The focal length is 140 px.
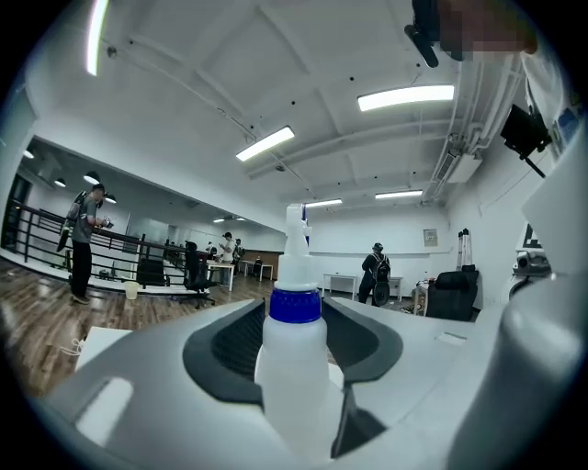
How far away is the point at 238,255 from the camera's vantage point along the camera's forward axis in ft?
14.195

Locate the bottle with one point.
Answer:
[295,353]

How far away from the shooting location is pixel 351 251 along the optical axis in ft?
14.365

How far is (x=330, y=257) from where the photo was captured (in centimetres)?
474.3

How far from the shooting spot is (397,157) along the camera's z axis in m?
2.476

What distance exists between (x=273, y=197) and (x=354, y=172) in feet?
8.947

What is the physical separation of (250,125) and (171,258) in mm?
5486

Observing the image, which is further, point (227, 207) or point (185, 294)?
point (227, 207)

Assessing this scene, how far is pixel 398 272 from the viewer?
3.552 metres

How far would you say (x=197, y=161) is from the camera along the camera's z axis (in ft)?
8.522

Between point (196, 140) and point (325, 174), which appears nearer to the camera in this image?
point (196, 140)

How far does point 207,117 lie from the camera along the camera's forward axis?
2003 millimetres

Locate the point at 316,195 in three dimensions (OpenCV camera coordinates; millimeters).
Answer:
(735, -1158, 4250)

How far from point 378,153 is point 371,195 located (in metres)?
1.438

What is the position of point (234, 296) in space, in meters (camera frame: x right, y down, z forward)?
(-1.370, 1.515, 2.949)

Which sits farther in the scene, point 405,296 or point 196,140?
point 405,296

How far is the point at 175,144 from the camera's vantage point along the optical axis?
2.109m

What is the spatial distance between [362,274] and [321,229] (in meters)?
2.116
